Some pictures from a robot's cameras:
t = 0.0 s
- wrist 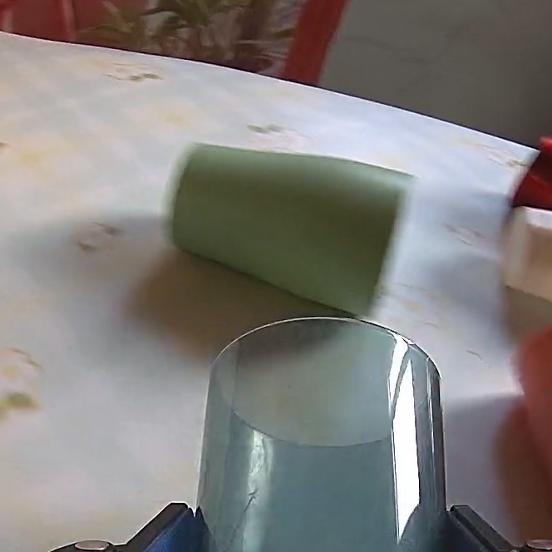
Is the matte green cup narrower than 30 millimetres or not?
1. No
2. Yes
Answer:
1.
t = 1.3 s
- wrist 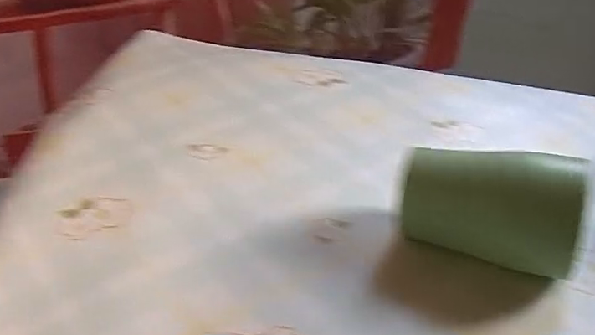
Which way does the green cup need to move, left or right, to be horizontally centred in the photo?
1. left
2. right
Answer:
1.
